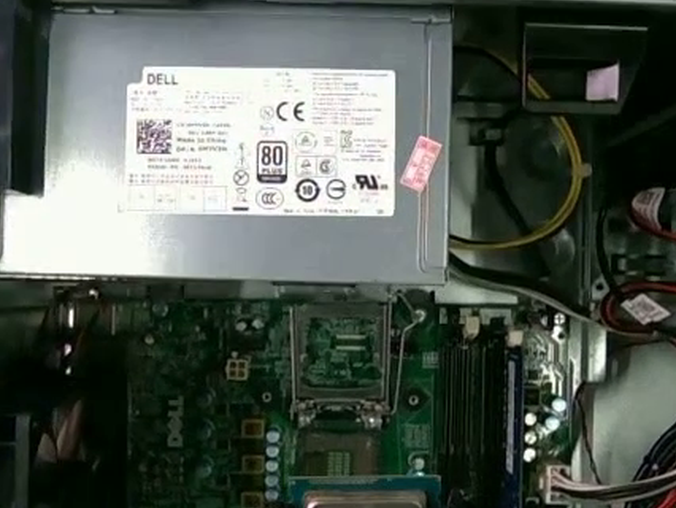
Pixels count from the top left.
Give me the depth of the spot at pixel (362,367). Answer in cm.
31.9

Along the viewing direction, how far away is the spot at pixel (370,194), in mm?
182

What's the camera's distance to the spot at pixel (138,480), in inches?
12.3

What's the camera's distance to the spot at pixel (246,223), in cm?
18.1

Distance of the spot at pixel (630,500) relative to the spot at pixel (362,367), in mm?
137

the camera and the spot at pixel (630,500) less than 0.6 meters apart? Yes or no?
Yes

